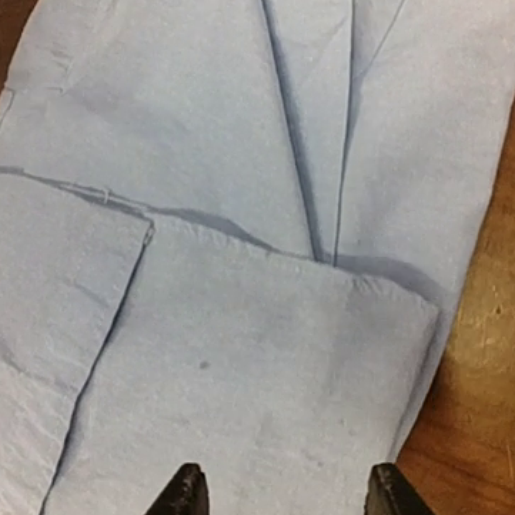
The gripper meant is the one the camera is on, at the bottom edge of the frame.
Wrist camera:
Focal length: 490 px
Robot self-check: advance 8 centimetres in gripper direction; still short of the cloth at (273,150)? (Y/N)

Y.

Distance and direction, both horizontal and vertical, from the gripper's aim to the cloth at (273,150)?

0.4 centimetres left and 4.4 centimetres up.

